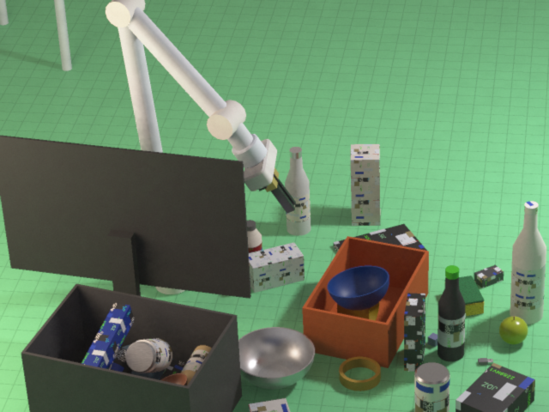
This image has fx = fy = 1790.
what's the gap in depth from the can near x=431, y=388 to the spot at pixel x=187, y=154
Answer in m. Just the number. 1.02
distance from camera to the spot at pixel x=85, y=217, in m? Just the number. 3.98
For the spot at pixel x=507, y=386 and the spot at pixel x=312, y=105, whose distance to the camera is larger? spot at pixel x=312, y=105
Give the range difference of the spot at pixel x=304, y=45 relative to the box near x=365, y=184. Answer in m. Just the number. 0.88
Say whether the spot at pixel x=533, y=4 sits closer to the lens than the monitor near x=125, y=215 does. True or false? false
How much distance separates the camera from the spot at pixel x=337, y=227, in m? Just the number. 4.45
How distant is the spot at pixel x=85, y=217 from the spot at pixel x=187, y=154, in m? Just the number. 0.83
